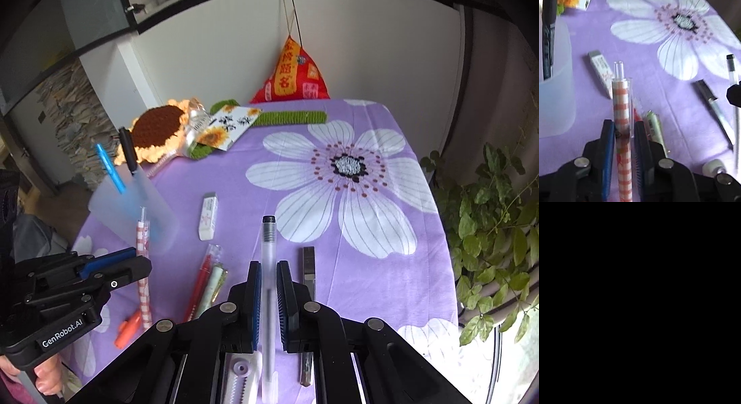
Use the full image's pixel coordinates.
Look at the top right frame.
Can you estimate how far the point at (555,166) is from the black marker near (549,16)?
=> 131 mm.
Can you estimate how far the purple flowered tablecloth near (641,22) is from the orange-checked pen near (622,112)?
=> 211 mm.
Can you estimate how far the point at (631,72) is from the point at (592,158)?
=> 157 mm.
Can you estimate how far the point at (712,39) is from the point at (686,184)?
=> 296 mm.
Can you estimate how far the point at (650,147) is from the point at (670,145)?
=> 105 mm.
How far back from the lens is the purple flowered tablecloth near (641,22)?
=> 282 mm.
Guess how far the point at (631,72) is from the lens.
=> 231 mm.
